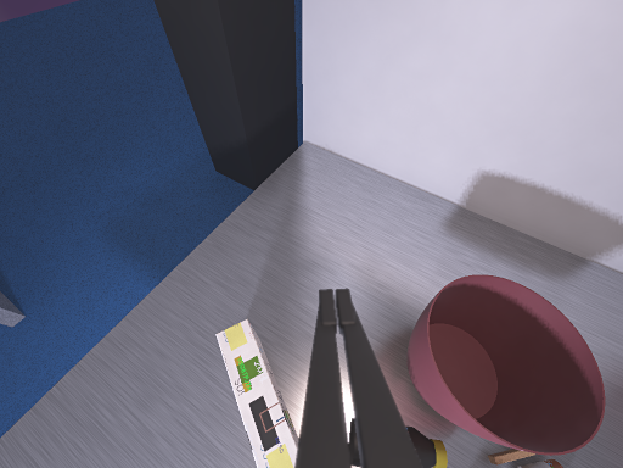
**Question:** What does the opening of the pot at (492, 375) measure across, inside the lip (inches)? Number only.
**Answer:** 7.2

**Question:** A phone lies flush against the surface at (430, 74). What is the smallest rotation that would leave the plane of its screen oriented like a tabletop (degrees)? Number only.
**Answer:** 90

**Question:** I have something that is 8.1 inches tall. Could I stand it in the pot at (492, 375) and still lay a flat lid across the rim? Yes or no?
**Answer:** No

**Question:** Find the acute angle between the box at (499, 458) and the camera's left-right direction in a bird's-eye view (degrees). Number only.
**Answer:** 10

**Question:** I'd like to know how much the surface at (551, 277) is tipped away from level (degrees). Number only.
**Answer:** 0

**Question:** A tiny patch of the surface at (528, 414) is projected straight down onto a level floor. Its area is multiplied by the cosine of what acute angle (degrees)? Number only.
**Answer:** 79

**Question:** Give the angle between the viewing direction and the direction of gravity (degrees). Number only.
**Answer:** 34

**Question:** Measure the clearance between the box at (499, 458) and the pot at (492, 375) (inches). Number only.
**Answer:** 1.4

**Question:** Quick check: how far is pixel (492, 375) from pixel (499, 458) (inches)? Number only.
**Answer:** 4.2

